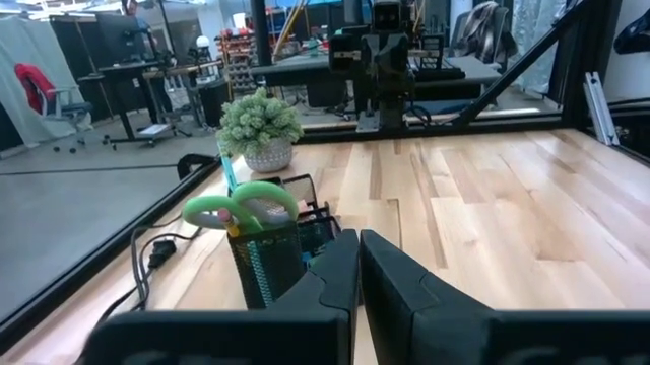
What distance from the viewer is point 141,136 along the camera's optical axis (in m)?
3.434

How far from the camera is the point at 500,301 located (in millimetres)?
265

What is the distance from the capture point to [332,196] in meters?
0.482

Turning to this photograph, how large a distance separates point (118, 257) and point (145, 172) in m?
2.690

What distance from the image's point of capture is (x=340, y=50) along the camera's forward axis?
1.823 feet

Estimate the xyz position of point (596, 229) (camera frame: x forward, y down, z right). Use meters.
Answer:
(0.339, 0.046, 0.280)

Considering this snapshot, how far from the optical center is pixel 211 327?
0.034 metres

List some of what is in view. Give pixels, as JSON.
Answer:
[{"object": "organizer", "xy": [279, 257]}]

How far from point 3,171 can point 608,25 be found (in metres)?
4.467

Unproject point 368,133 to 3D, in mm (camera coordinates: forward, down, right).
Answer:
(709, -113, 86)

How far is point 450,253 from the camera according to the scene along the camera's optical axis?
1.079ft

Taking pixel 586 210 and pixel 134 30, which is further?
pixel 134 30

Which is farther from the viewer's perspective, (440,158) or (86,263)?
(440,158)

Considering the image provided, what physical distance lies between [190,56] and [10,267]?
111.91 inches

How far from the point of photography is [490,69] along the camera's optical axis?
3.339 feet

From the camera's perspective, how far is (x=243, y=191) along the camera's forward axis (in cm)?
19.3

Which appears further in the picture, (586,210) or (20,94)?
(20,94)

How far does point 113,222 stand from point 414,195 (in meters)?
2.181
